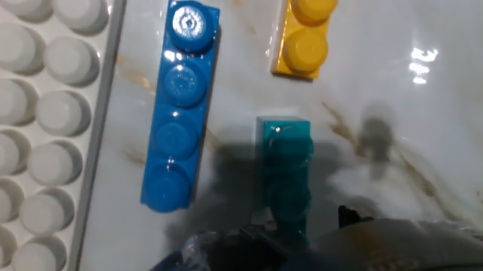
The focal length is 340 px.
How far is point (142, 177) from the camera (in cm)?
25.2
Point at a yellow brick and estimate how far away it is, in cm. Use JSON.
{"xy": [303, 48], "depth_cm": 21.7}
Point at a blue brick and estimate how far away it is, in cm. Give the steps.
Position in the image: (189, 57)
Edges: (155, 103), (205, 110)
Size in pixels = √((205 − 155)² + (110 − 103)²) = 50 px
Actual size ≈ 3.1 cm
Depth = focal length × actual size ÷ size in pixels = 340 × 3.1 ÷ 50 = 21.1 cm
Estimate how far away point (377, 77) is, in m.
0.266
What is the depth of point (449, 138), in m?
0.281
